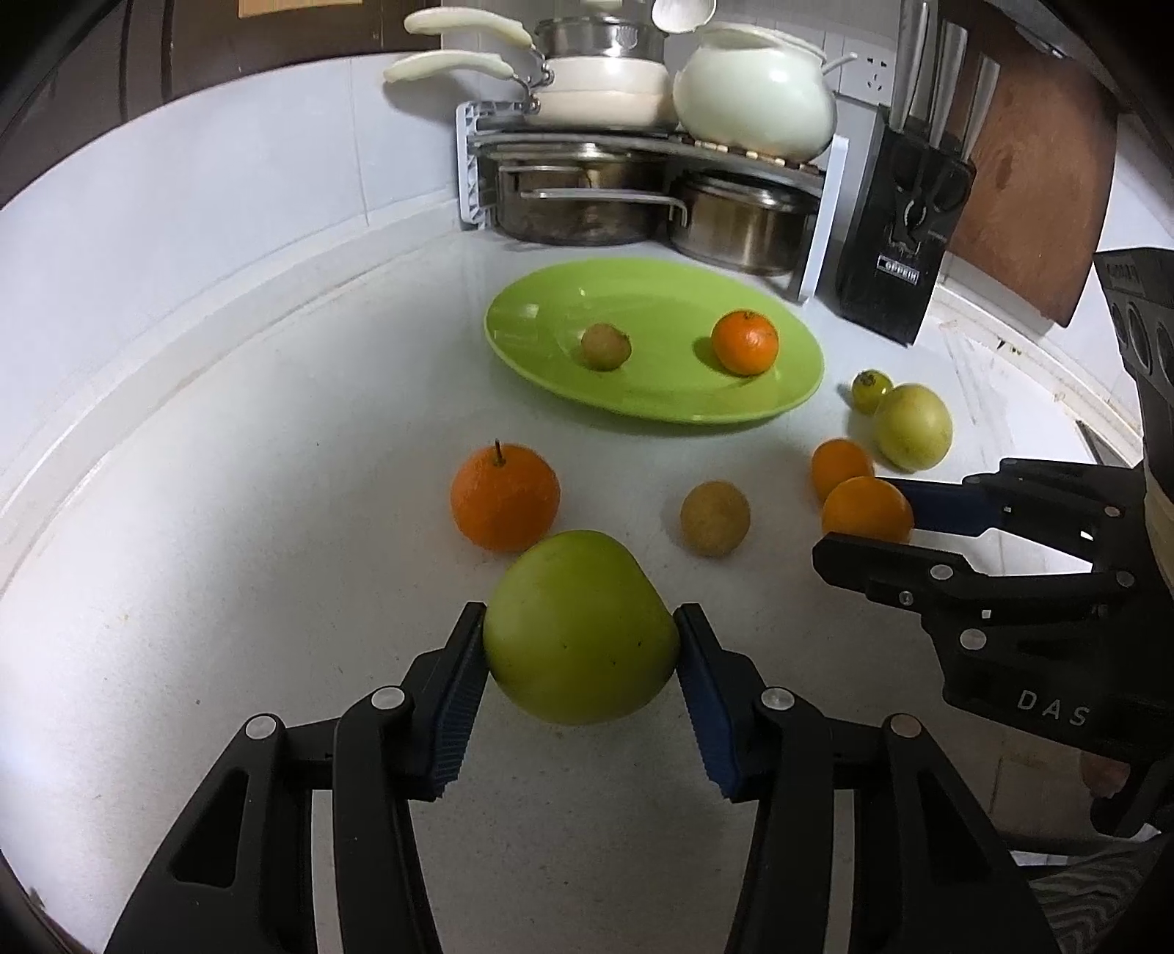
I want to know how far the green apple at 580,628 is from the camera. A rough figure will do. Spell it out. Four inches
